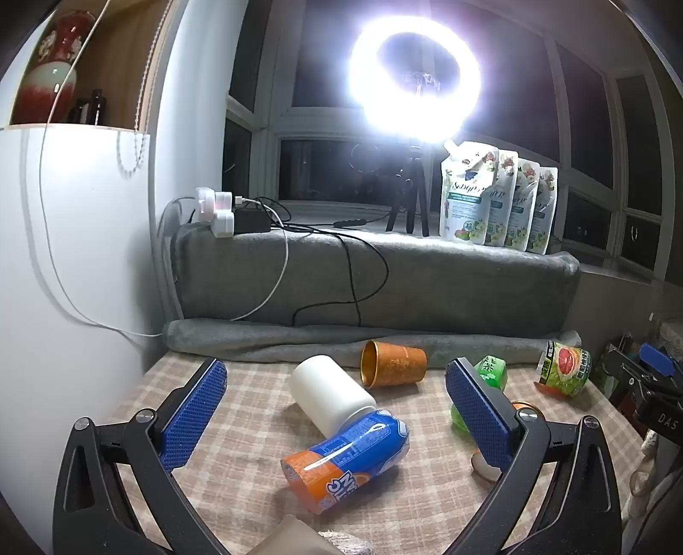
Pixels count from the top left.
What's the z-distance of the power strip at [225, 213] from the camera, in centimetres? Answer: 37.0 centimetres.
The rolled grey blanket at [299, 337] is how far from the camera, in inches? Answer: 15.9 inches.
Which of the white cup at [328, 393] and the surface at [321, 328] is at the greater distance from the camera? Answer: The surface at [321, 328].
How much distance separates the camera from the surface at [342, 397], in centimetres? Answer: 25.6 centimetres.
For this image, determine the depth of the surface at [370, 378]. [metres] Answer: 0.370 metres.
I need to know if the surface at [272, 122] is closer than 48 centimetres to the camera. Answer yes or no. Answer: No.
